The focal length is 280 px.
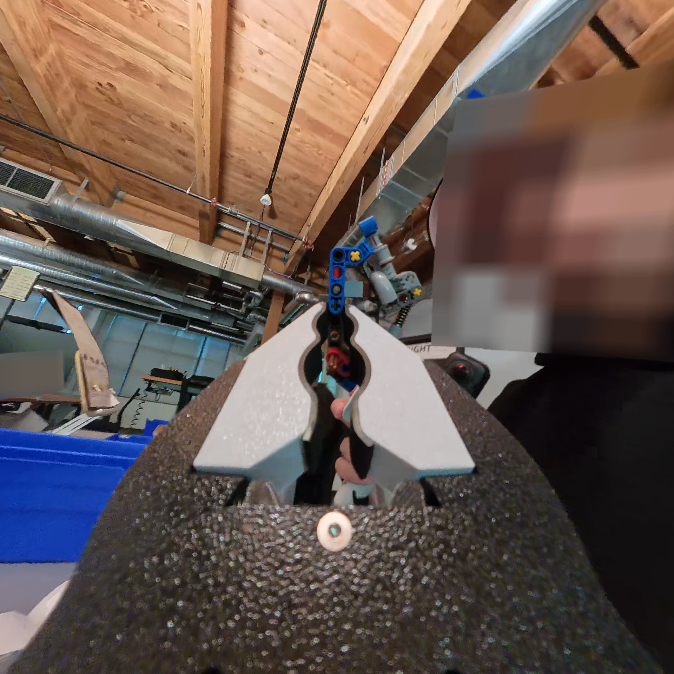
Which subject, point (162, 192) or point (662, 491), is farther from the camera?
point (162, 192)

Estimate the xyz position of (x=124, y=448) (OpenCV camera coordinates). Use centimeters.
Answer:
(-38.1, 20.0, 50.8)

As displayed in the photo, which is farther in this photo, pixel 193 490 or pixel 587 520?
pixel 587 520

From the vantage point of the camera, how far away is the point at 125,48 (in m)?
2.215

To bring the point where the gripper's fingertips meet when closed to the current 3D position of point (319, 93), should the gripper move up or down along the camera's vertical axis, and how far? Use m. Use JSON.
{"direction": "up", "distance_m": 1.963}

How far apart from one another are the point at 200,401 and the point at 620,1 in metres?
2.925

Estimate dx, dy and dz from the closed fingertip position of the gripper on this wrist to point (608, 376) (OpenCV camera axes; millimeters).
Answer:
(262, 52, 121)

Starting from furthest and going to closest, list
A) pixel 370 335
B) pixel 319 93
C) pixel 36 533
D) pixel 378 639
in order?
pixel 319 93, pixel 36 533, pixel 370 335, pixel 378 639

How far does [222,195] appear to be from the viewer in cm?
356.9

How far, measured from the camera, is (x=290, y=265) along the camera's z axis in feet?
13.733

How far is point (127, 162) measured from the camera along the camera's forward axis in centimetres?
327.9

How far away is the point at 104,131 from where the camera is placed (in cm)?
294.4

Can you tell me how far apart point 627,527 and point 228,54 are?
3.165 metres

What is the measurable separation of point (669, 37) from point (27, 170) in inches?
204.34

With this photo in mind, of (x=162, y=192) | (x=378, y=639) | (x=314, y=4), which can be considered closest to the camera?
(x=378, y=639)

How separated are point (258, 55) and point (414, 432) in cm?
301.7

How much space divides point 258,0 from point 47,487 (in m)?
2.805

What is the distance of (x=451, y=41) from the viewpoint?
1.882 metres

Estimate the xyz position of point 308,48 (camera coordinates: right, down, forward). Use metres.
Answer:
(-0.197, -2.010, 1.971)

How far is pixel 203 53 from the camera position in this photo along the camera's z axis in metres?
1.833

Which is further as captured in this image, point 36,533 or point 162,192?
point 162,192

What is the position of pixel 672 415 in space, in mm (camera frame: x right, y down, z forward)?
(257, 60, 217)

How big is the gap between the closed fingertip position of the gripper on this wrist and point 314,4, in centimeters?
269.6

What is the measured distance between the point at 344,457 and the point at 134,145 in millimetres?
4175

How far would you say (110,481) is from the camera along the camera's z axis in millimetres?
333

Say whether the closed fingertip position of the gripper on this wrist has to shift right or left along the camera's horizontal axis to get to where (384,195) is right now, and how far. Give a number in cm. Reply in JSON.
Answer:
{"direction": "right", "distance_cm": 37.7}

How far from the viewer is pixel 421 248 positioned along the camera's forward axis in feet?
11.051
